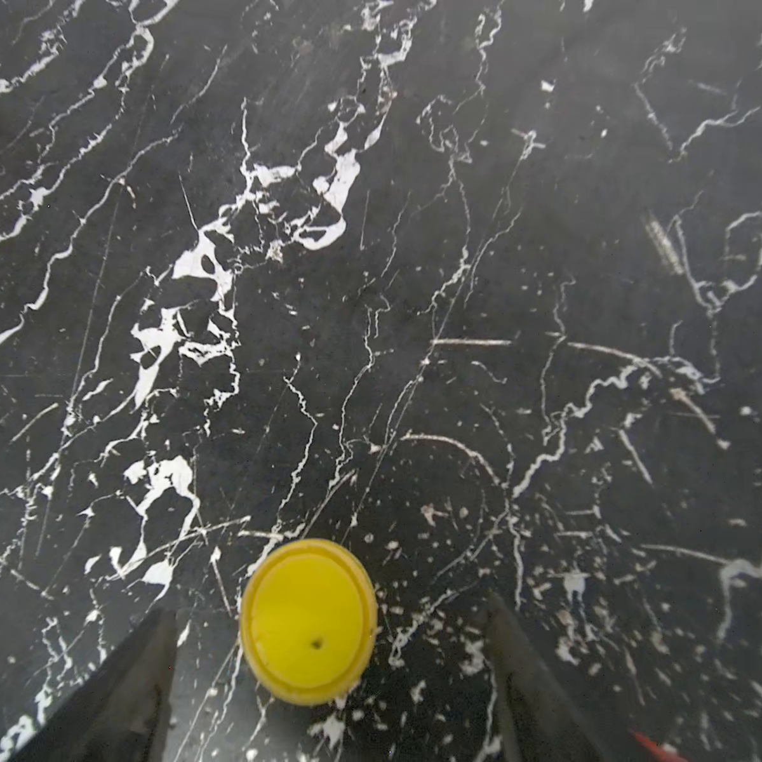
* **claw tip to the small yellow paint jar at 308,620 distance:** 0.9 cm
